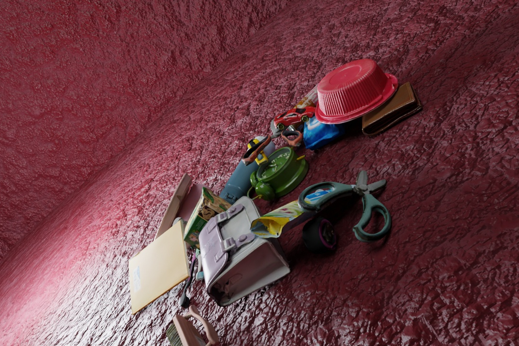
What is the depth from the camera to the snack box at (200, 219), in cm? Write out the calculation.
Edge pixels: (217, 195), (186, 241)
Physical size parallel to the image plane ≈ 12.3 cm
Apparent size = √((217 - 186)² + (241 - 195)²) = 55 px
Focal length ≈ 440 px
Depth = focal length × physical size / apparent size = 440 × 12.3 / 55 = 98.4 cm
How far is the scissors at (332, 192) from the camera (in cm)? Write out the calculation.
Edge pixels: (300, 206), (385, 206)
Physical size parallel to the image plane ≈ 13.6 cm
Apparent size = 385 - 300 = 85 px
Depth = focal length × physical size / apparent size = 440 × 13.6 / 85 = 70.4 cm
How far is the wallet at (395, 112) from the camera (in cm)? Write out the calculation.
Edge pixels: (362, 130), (418, 98)
Physical size parallel to the image plane ≈ 13.2 cm
Apparent size = √((418 - 362)² + (130 - 98)²) = 64 px
Depth = focal length × physical size / apparent size = 440 × 13.2 / 64 = 90.8 cm
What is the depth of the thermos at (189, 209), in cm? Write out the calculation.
Edge pixels: (206, 186), (185, 237)
Physical size parallel to the image plane ≈ 14.2 cm
Apparent size = √((206 - 185)² + (237 - 186)²) = 55 px
Depth = focal length × physical size / apparent size = 440 × 14.2 / 55 = 113.6 cm
